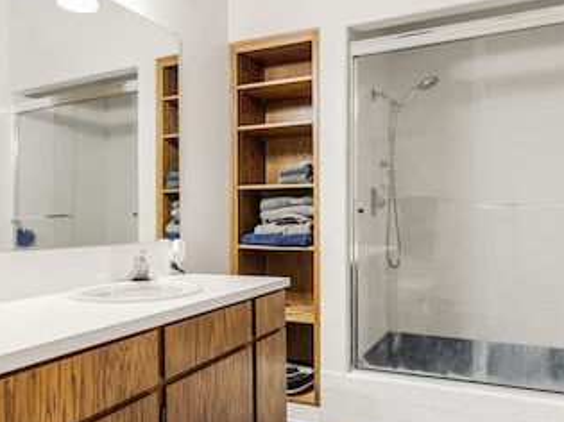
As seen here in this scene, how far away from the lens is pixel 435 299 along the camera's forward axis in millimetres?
2921

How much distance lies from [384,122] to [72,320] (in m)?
2.10

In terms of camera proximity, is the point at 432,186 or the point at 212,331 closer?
the point at 212,331

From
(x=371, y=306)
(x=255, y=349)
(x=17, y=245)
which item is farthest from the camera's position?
(x=371, y=306)

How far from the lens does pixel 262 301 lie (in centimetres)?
198

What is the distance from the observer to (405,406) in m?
2.49

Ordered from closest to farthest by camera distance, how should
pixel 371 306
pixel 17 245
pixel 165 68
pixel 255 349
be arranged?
pixel 17 245 → pixel 255 349 → pixel 165 68 → pixel 371 306

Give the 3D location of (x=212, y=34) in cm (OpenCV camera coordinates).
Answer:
(-38, -94, 276)

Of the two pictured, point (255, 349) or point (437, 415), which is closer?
point (255, 349)

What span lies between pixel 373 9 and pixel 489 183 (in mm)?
1076

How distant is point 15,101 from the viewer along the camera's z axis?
160 cm

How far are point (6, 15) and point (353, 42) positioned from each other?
1.69 m

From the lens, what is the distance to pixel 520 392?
236 cm

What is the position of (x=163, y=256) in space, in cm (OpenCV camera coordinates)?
(-55, 21, 234)

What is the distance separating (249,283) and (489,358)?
4.63ft

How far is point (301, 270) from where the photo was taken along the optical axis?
310cm

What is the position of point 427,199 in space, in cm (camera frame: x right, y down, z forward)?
(78, -6, 291)

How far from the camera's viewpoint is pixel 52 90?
1.73 metres

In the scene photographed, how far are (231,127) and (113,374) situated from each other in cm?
189

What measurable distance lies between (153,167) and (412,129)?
146 cm

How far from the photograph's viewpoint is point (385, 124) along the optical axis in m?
2.90

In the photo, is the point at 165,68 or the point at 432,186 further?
the point at 432,186

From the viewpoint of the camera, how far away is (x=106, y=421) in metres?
1.17
